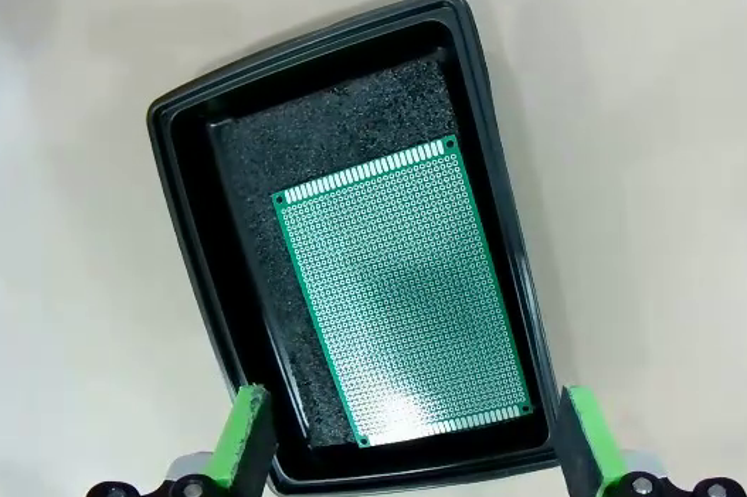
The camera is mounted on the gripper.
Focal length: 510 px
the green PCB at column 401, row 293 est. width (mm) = 80
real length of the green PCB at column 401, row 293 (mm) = 122
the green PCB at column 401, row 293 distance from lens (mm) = 209
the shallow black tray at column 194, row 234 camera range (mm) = 204
